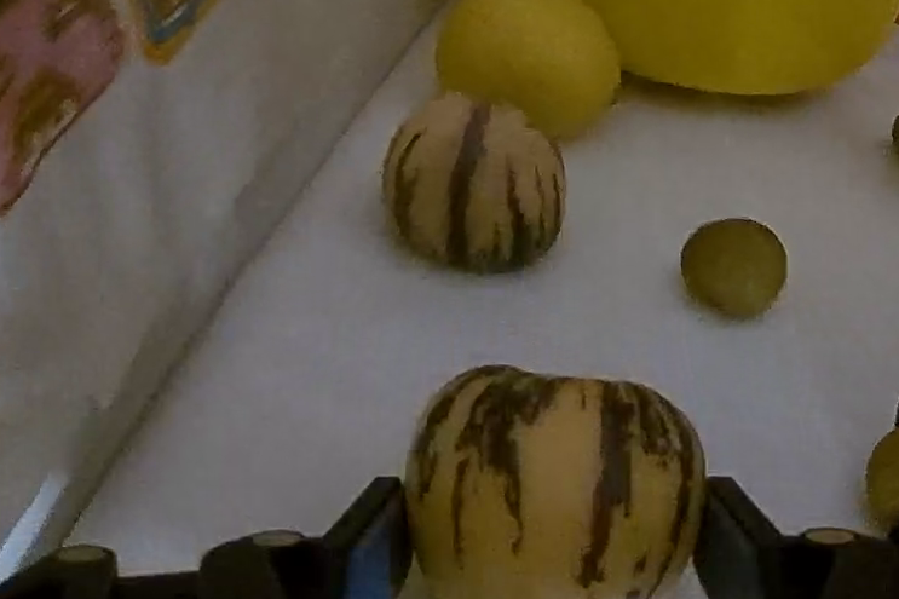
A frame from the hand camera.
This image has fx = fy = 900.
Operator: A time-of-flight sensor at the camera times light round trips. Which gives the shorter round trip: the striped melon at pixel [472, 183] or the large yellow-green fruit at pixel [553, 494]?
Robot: the large yellow-green fruit
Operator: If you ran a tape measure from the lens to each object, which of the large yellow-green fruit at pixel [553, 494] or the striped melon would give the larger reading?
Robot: the striped melon
